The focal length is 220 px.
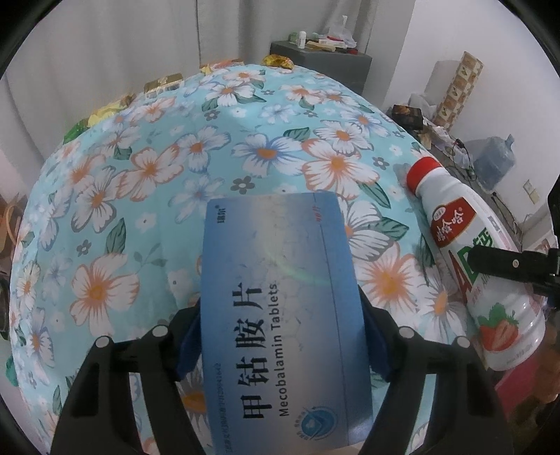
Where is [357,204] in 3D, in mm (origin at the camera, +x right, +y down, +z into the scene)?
(62, -24, 164)

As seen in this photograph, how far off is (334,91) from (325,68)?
84.4 centimetres

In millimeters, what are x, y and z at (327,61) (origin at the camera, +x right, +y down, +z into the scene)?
(232, -866, 803)

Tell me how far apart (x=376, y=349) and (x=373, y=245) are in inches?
3.47

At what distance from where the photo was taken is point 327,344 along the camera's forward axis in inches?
3.02

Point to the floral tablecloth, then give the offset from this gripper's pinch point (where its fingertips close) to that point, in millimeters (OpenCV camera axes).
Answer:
(147, 196), offset (-113, -67, 26)

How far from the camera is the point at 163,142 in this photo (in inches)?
7.64

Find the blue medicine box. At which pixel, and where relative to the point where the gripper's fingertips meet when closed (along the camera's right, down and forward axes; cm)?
(280, 315), offset (0.0, -0.2, -4.7)

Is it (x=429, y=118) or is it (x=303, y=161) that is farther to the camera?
(x=429, y=118)

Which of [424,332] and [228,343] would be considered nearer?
[228,343]

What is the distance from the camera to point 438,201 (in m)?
0.127

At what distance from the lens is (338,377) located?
6.9cm

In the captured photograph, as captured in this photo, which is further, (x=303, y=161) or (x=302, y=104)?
(x=302, y=104)

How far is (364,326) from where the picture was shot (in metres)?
0.084

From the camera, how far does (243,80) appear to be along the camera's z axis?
0.268m

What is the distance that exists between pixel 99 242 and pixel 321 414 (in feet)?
0.621

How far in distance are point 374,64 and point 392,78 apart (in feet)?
0.531

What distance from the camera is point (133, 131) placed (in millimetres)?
206

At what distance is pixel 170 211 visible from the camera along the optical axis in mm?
150
